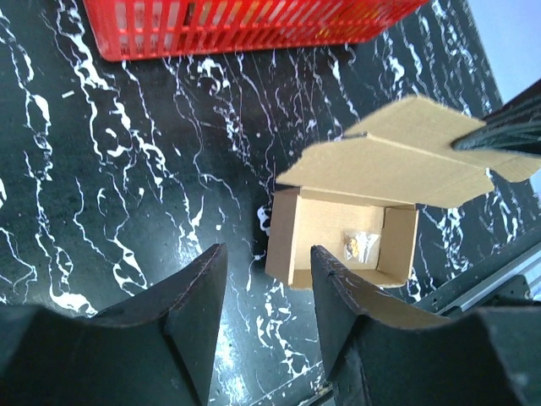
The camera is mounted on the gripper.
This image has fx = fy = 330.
distance camera pixel (x=152, y=201)
Tell me briefly.
Depth: 348 millimeters.
Which one's further back, pixel (x=512, y=244) or pixel (x=455, y=190)? Answer in a sentence.
That would be pixel (x=512, y=244).
Are the camera and pixel (x=407, y=41) more than 390 millimeters apart? Yes or no?
Yes.
Please give distance of pixel (x=455, y=190) from pixel (x=512, y=244). Tell me briefly.
Around 334 millimeters.
How far is pixel (x=350, y=119) from me, looking through this camera? Tell me briefly.
477 millimeters from the camera.
